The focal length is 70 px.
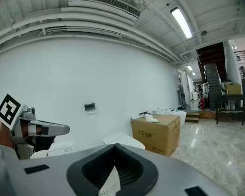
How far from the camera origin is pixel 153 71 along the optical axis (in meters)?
2.336

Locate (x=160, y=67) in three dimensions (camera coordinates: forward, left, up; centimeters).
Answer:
(265.9, -142.9, 115.7)

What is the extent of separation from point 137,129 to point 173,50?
349.4 cm

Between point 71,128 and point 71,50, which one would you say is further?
point 71,50

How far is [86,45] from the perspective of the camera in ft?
4.221

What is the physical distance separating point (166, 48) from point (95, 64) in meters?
2.342

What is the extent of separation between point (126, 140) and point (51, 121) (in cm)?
118.1

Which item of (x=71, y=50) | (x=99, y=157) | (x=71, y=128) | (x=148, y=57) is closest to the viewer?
(x=99, y=157)

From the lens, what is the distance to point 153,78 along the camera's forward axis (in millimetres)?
2257

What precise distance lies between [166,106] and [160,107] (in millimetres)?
763

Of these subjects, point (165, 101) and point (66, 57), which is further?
point (165, 101)

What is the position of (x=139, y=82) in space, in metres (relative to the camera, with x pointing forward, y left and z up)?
(1.898, -0.434, 0.392)

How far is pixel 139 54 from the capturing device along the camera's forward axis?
6.871ft

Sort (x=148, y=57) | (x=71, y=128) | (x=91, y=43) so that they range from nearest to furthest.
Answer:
(x=71, y=128)
(x=91, y=43)
(x=148, y=57)

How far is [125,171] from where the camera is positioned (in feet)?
0.205

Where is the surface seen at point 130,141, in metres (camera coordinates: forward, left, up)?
(0.956, -0.125, -0.606)

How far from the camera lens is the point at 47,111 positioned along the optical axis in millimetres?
808

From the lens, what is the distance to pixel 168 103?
266.4cm

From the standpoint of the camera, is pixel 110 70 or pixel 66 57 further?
pixel 110 70

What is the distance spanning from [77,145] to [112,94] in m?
1.116

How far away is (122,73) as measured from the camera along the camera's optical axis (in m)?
1.658

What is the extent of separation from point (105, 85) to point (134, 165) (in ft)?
4.650

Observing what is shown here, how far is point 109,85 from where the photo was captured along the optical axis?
4.721 feet
